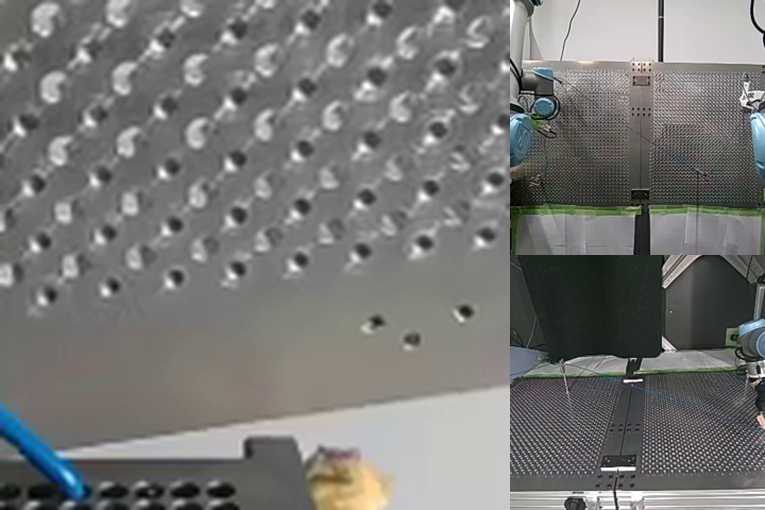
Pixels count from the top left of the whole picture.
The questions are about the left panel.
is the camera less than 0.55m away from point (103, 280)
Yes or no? yes
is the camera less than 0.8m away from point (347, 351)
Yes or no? yes
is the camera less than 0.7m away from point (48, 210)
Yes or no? yes
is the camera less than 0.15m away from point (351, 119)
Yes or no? no
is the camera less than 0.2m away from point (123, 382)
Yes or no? no
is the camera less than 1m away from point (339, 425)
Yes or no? yes
